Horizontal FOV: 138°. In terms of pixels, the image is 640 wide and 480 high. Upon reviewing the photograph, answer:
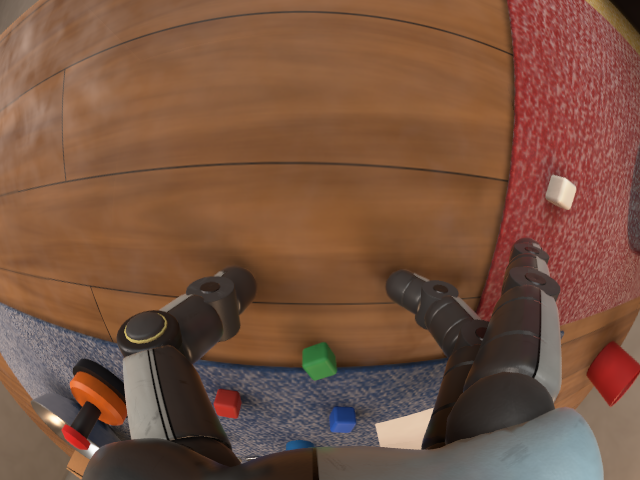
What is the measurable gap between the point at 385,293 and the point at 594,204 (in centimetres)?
21.8

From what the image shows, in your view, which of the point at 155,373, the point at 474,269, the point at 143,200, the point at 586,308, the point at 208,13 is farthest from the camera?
the point at 586,308

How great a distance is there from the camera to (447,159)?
14.1cm

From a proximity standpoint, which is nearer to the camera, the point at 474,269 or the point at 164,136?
the point at 164,136

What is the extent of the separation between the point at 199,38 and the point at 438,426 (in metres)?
0.208

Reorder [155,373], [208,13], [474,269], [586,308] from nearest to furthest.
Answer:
[155,373] → [208,13] → [474,269] → [586,308]

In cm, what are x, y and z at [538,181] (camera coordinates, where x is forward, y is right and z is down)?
(14.0, 15.5, -4.1)

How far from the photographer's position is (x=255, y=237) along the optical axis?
0.507ft

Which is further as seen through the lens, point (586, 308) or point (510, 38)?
point (586, 308)

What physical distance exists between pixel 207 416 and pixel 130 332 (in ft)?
0.153

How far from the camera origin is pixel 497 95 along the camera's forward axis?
125 millimetres

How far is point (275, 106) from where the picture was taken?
0.129m

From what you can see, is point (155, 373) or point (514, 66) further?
point (514, 66)

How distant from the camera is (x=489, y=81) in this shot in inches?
4.80

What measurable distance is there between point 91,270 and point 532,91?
0.356 meters

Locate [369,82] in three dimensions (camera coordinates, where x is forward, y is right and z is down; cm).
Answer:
(12.5, 2.7, -8.5)

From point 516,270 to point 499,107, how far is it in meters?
0.113

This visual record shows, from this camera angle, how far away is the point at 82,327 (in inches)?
7.19

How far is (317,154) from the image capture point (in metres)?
0.139

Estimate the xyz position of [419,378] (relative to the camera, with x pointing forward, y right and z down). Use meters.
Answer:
(0.197, 0.086, 0.120)

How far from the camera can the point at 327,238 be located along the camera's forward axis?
6.15 inches

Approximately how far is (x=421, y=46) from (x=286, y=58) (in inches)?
3.05

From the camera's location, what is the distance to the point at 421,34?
0.113 metres
